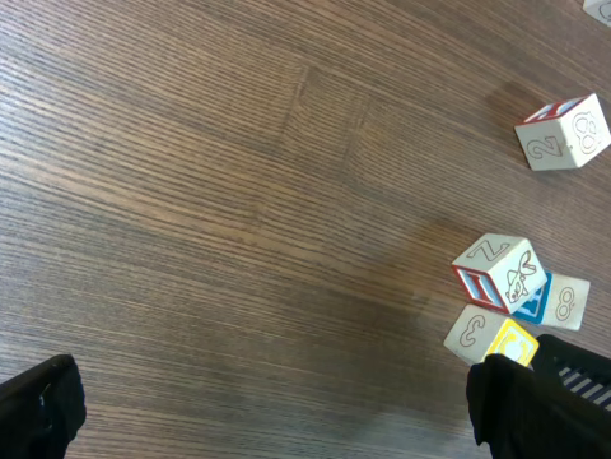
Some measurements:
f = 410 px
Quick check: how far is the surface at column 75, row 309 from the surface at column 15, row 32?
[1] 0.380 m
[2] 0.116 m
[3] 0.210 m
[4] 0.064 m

2

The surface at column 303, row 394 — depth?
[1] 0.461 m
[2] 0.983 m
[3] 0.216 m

3

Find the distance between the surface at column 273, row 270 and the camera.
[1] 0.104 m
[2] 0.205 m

2

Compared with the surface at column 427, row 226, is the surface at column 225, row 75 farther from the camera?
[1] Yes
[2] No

2

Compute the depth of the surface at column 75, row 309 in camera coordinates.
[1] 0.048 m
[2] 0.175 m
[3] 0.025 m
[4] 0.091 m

2

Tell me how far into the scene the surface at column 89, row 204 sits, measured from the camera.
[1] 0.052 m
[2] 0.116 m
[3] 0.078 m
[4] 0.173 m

4

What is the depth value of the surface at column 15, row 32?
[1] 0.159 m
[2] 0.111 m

1

